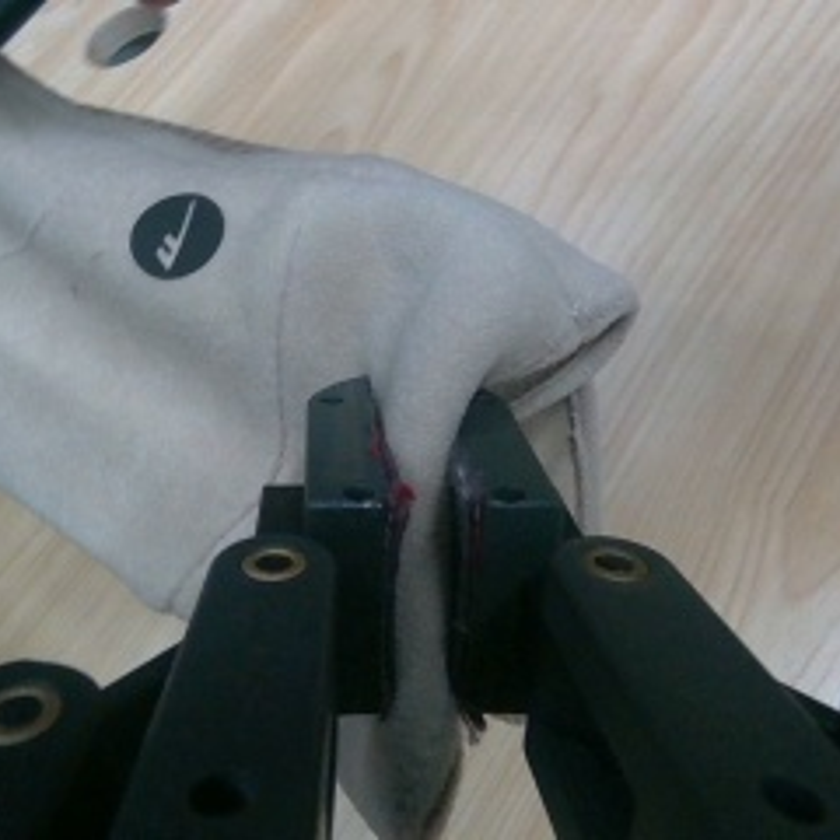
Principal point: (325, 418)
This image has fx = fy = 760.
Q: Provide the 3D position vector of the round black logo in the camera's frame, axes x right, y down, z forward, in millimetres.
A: (-25, -34, 133)
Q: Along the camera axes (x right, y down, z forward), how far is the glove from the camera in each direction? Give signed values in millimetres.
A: (-37, -25, 134)
